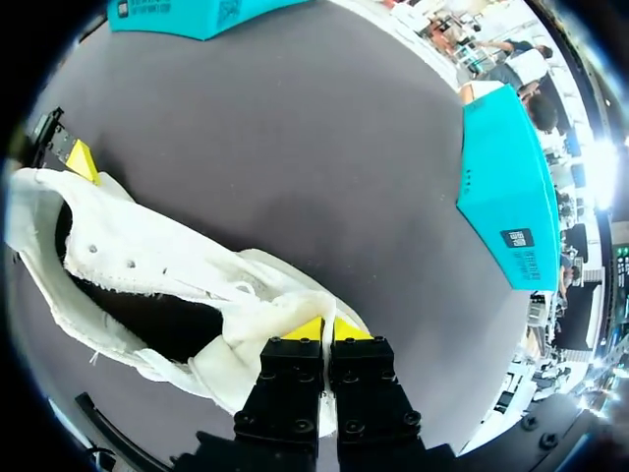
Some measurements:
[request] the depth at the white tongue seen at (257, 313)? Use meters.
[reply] approx. 0.115 m
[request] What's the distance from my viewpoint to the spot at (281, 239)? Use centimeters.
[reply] approx. 15.9 cm
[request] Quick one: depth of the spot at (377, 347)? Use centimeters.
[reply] approx. 7.9 cm
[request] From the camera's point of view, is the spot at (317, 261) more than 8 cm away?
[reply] yep
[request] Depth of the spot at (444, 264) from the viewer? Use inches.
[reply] approx. 9.2 in
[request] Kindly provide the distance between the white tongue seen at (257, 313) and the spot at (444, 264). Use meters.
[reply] approx. 0.225 m
